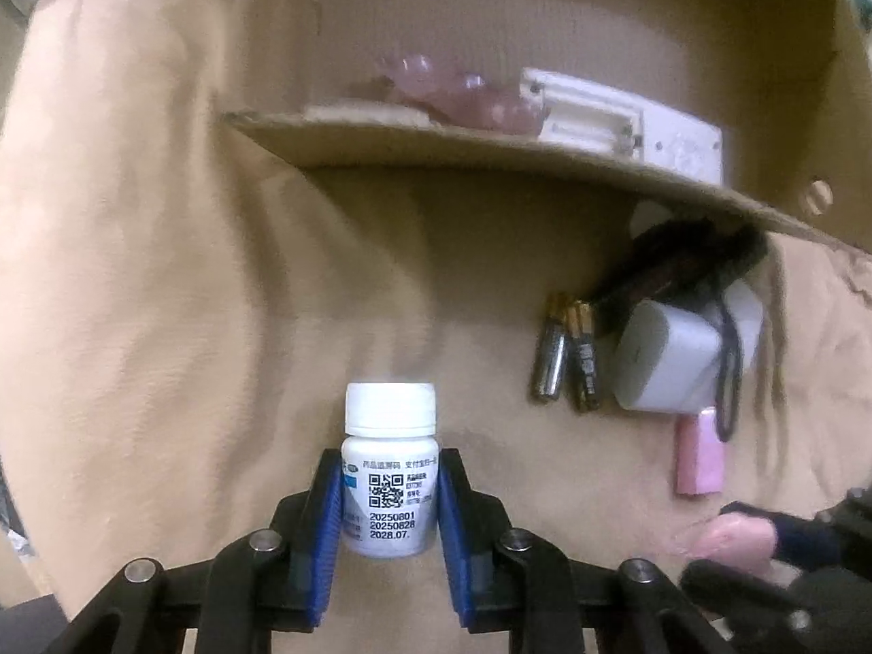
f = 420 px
- If the small white pill bottle at <391, 473> tows the white charger behind it, which way is the pair heading in the image, left or right?
- Left.
- After rotating the picture half a turn, is the small white pill bottle at <391, 473> on the left or right of the white charger?
- Right.
- If you crop this photo from the bottom edge upward, is the small white pill bottle at <391, 473> the last of the two to be cut away, compared with the white remote?
- No.
- Which half of the picture would contain the part of the tan cloth at <136, 297>, right or left, after a flip that keeps the top and bottom edges where they are?
- Right.
